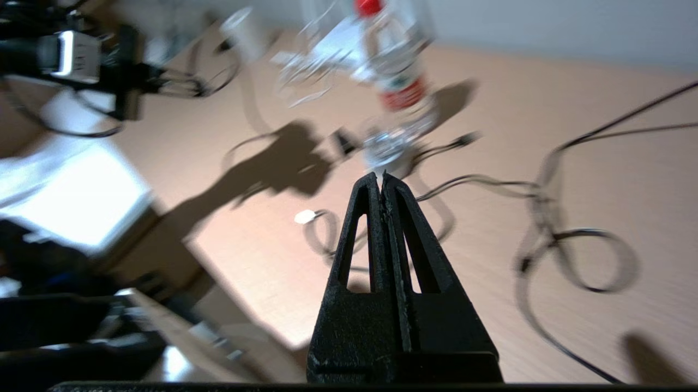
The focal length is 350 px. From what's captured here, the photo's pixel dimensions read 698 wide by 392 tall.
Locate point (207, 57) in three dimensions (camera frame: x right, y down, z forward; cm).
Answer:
(-40.4, -39.8, 100.6)

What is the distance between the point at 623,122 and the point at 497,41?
0.238 m

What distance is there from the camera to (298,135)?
24.39 inches

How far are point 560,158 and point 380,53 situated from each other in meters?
0.250

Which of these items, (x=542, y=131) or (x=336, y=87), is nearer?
(x=542, y=131)

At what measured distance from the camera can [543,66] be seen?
0.480 meters

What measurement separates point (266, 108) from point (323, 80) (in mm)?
131

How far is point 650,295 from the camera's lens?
0.297 m

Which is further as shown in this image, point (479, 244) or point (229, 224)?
point (229, 224)

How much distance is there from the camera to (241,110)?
76.0 centimetres

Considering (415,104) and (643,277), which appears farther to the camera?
(415,104)

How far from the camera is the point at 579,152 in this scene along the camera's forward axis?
15.39 inches

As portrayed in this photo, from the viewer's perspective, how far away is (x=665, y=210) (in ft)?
1.066

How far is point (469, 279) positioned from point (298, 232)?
237 mm

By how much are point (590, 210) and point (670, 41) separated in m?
0.254

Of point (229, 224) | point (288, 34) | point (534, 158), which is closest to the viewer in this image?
point (534, 158)

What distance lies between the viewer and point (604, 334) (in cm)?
29.8

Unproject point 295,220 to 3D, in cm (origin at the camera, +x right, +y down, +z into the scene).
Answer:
(-7.7, 3.4, 51.1)

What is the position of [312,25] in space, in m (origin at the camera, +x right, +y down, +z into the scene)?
(-0.083, -0.394, 0.807)

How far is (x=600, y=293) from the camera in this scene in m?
0.314

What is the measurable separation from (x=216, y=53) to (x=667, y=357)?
3.600 ft

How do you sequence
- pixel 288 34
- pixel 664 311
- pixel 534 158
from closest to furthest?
pixel 664 311
pixel 534 158
pixel 288 34

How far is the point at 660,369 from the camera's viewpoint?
27.3 cm
